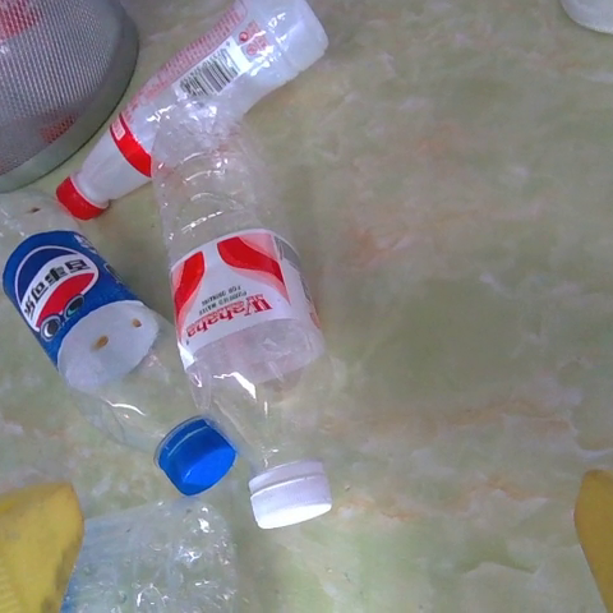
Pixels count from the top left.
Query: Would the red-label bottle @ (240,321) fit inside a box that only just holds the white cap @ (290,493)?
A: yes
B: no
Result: B
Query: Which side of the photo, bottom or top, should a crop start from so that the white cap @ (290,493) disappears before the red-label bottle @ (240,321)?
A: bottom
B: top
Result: A
